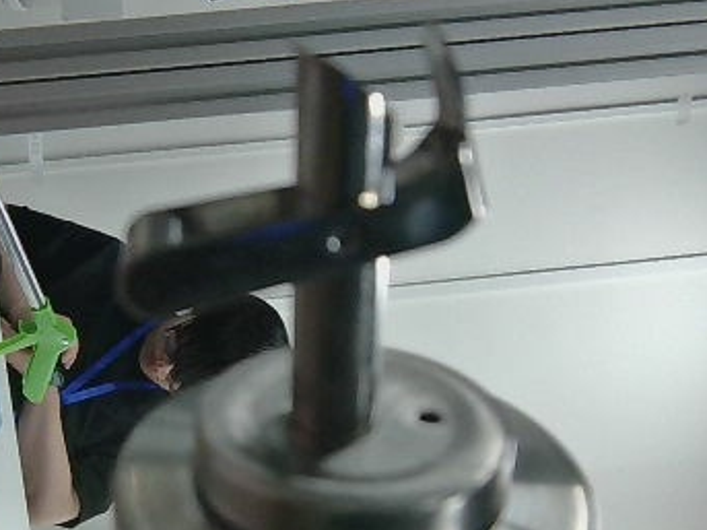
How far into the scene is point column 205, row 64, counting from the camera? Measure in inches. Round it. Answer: 22in.
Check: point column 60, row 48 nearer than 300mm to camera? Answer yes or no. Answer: No.
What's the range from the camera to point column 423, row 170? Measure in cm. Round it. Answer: 19cm.
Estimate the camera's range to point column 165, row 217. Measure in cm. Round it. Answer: 20cm.
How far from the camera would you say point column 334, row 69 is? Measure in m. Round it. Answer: 0.18m.
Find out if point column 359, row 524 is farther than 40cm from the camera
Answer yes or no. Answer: No.
